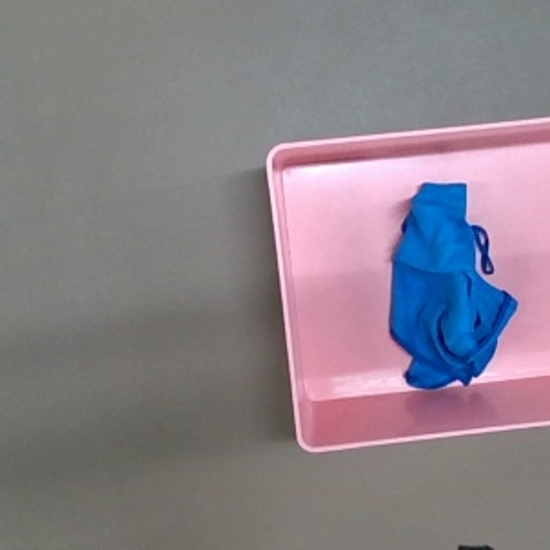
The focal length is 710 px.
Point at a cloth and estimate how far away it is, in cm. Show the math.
Location: (447, 313)
Edges: (453, 184), (453, 380)
Size in pixels = 380 - 184 = 196 px
True size ≈ 17.3 cm
Distance = focal length * true size / size in pixels = 710 * 17.3 / 196 = 62.7 cm
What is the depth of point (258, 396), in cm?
65.0
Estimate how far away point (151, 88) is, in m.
0.603
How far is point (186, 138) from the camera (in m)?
0.610
